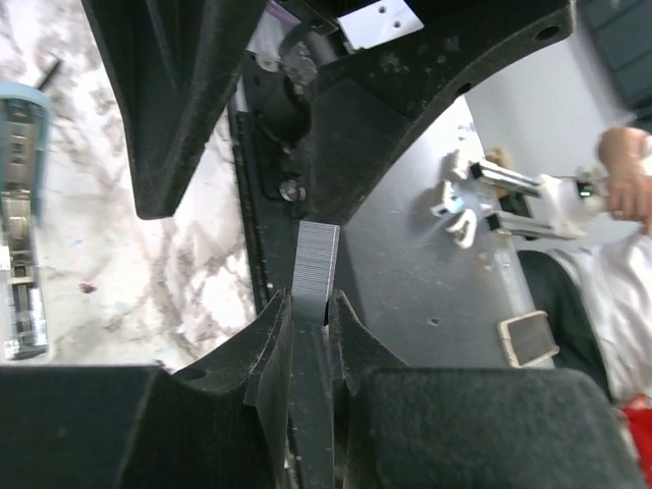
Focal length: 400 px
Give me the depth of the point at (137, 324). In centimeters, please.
about 31.2 cm
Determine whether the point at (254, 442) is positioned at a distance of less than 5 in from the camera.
yes
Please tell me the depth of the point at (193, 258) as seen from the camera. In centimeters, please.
about 36.1 cm
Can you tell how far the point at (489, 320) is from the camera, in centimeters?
about 65.2 cm
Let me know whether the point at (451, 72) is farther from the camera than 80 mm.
yes
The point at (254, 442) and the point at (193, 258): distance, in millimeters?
about 314 mm
